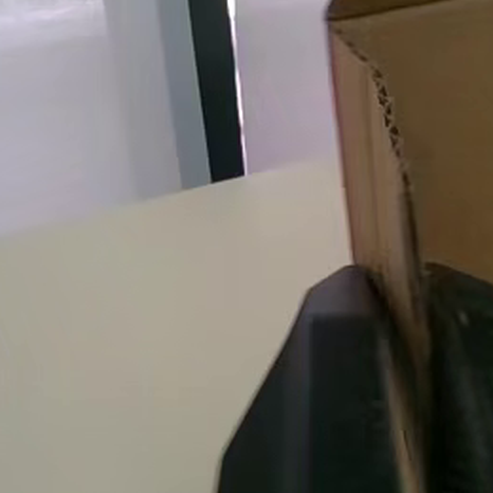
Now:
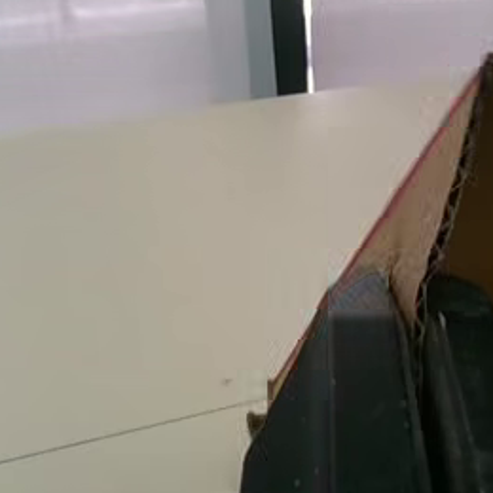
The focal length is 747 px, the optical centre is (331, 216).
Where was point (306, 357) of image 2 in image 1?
on the gripper
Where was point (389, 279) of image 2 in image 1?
on the gripper
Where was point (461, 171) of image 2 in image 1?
on the gripper
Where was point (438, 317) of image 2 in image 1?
on the gripper
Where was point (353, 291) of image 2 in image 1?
on the gripper
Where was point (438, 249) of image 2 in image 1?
on the gripper
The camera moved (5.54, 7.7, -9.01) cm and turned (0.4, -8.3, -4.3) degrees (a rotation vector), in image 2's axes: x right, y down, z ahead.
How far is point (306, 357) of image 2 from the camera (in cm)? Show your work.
In image 1: it moves with the camera, so can't triangulate
Estimated depth ≈ 7.3 cm
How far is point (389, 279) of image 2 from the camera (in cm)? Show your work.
In image 1: it moves with the camera, so can't triangulate
Estimated depth ≈ 8.5 cm
